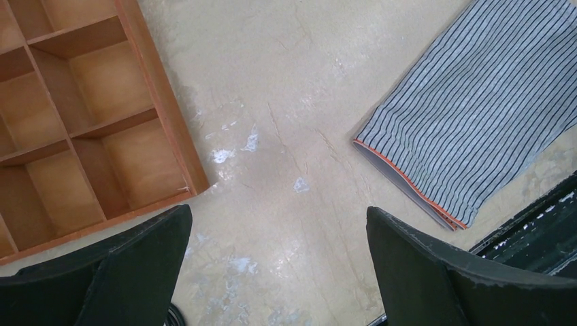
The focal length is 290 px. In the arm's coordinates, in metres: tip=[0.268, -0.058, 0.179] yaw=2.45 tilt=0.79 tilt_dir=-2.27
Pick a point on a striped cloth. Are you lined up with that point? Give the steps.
Striped cloth: pixel (477, 109)
Where the gripper would land if lowered straight down: (282, 178)
Offset right in the picture ≈ 0.213 m
Offset up in the picture ≈ 0.079 m
Picture right, in the arm's axes = (cos(yaw), sin(yaw)) = (cos(2.45), sin(2.45)) = (-0.770, 0.638)
Picture up, in the arm's axes = (-sin(yaw), cos(yaw)) = (-0.638, -0.770)
Move = offset right * picture right + offset up * picture up = 0.213 * (-0.770, 0.638) + 0.079 * (-0.638, -0.770) = (-0.214, 0.075) m
New position = tip + move = (0.268, -0.058) + (-0.214, 0.075) = (0.054, 0.017) m
Distance to move = sqrt((-0.214)^2 + 0.075^2) = 0.227 m
Lined up (within 0.02 m)? 0.227 >= 0.02, so no
